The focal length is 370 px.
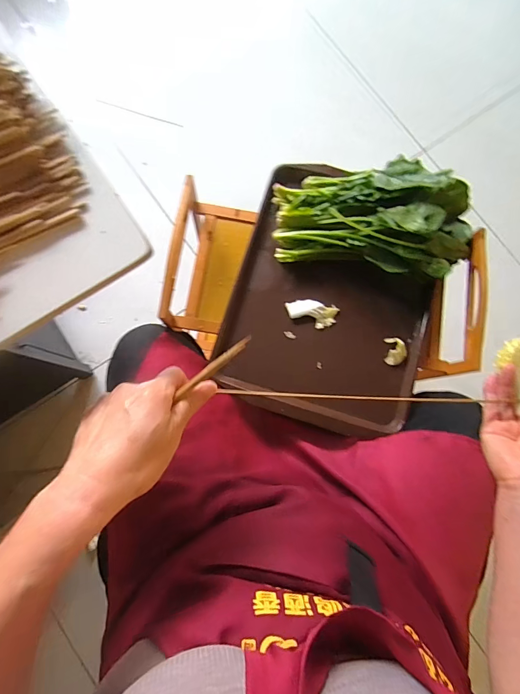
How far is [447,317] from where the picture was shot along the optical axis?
0.636 meters

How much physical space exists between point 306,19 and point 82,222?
4.718 ft

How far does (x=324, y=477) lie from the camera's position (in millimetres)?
504

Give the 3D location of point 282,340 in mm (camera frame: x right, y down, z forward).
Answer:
(36, -10, 594)

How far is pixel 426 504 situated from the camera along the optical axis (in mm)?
462

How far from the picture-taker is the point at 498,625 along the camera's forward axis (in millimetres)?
345

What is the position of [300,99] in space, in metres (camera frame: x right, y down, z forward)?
(0.138, -0.850, 1.260)

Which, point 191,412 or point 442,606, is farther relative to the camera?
point 442,606

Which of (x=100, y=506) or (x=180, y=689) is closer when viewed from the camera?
(x=180, y=689)

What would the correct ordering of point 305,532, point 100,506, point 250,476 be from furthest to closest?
point 250,476 > point 305,532 > point 100,506

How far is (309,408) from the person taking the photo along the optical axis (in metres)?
0.559

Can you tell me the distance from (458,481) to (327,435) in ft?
0.603

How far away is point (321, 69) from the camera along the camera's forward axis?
1233 millimetres

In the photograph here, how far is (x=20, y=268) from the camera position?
279 millimetres

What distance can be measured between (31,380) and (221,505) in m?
1.123

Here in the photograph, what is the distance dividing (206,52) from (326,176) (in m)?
1.024

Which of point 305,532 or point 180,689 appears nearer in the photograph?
point 180,689

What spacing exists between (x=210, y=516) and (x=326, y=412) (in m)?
0.240

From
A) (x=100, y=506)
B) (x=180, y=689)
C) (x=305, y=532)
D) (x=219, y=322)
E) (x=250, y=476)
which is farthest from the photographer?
(x=219, y=322)

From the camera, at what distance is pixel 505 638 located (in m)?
0.338

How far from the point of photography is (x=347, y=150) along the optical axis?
47.69 inches

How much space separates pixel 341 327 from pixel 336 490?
258 millimetres

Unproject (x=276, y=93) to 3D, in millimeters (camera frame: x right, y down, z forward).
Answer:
(59, -887, 1279)
